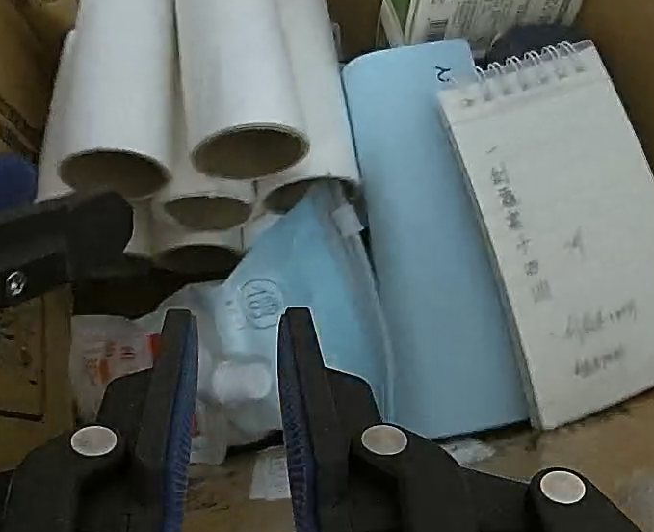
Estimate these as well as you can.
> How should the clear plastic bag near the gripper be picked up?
Pinch it gently to avoid tearing
> How much distance lies between the spiral notepad at 566,225 and the point at 307,281, point to point?
about 94 millimetres
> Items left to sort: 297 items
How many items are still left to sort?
There are 297 items left to sort.
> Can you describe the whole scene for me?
A black two-fingered gripper reaches into what looks like a cardboard box of assorted items. White hollow tubes are stacked at the upper left, with a clear plastic bag holding something light blue in front of them. On the right are a light blue flat item and a white pad with writing on it.
> Please tell me whether point 26,7 or the spiral notepad at 566,225 is farther from the camera.
point 26,7
> Is distance camera to the point at 307,281 smaller than 93 millimetres? Reply YES or NO.
NO
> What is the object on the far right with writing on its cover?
A spiral notepad
